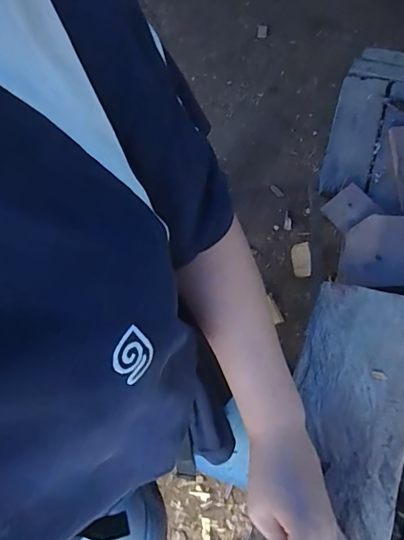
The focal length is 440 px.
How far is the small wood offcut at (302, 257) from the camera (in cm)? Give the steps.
Edge pixels: (299, 242), (303, 278)
Real span ≈ 9.1 cm
Apparent span = √((303 - 299)² + (278 - 242)²) = 36 px
Distance from the camera = focal length · real span / apparent span = 440 · 9.1 / 36 = 111.2 cm
